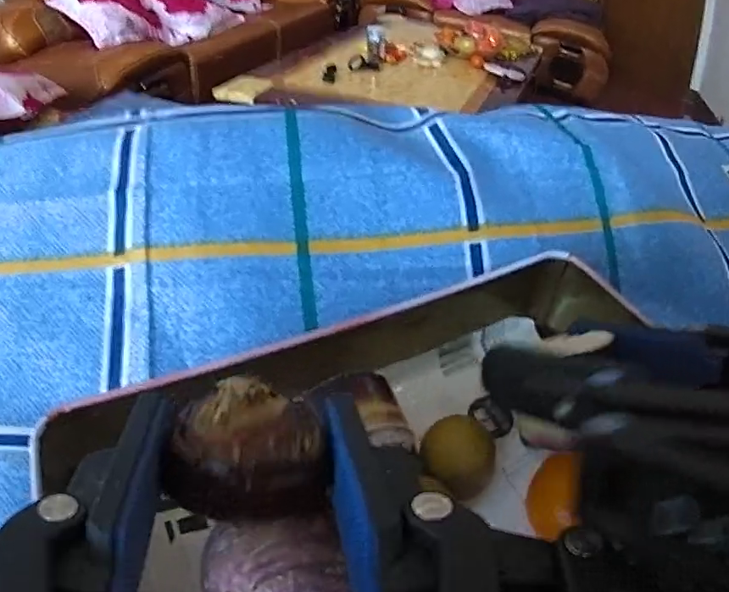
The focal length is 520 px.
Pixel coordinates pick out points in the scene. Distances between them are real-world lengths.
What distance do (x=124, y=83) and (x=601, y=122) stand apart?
5.561ft

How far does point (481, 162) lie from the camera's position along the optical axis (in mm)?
247

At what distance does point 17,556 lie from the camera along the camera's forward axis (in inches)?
2.18

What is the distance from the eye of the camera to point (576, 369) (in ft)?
0.395

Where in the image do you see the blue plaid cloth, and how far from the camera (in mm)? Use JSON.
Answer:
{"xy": [6, 293], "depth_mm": 183}

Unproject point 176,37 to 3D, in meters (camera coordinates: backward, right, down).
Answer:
(-1.892, -0.747, -1.101)

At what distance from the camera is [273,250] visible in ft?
0.707

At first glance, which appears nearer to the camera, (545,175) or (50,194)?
(50,194)

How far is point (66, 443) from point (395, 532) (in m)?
0.105

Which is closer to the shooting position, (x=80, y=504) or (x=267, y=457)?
(x=80, y=504)

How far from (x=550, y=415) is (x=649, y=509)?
5.7 centimetres

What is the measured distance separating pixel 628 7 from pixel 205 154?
4.113 m

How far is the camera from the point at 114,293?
0.644ft

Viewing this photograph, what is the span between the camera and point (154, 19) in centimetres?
187.1

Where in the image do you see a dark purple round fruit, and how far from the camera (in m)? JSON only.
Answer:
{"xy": [247, 454], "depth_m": 0.100}

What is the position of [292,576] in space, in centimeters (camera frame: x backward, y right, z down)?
(-10.0, -1.3, 6.0)

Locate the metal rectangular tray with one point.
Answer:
(125, 399)

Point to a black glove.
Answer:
[684,403]

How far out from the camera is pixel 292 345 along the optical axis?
15.4 cm

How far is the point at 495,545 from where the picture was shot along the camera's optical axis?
74 millimetres

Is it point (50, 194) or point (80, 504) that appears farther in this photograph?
point (50, 194)
